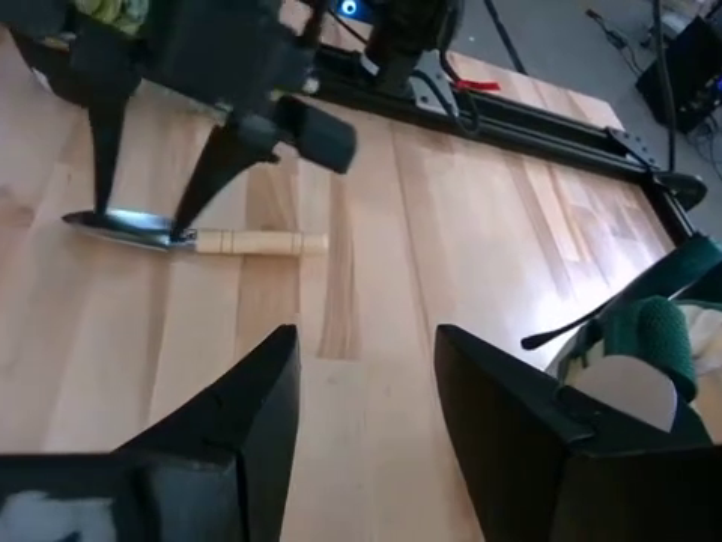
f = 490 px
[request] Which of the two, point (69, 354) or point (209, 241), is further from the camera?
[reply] point (209, 241)
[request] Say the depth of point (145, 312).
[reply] 291 millimetres
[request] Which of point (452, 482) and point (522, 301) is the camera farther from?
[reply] point (522, 301)
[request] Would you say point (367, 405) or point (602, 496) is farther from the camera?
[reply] point (367, 405)
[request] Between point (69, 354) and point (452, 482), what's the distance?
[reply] 236 millimetres
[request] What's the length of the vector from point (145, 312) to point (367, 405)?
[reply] 150 millimetres
